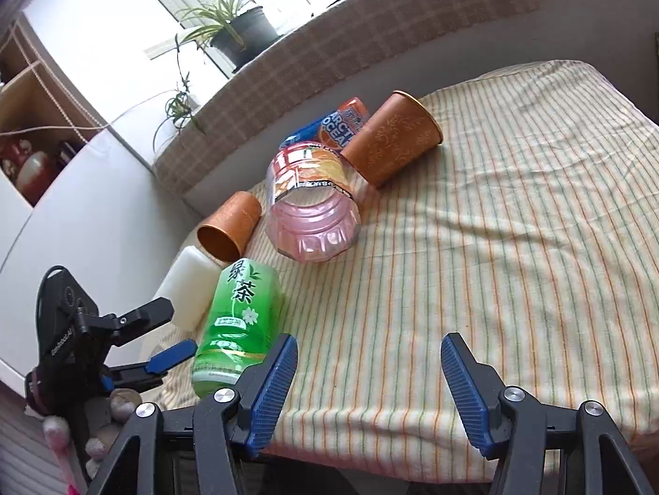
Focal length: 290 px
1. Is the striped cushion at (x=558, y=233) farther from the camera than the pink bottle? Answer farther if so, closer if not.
Closer
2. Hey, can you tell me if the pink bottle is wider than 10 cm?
No
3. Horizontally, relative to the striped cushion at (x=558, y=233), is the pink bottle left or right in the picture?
Left
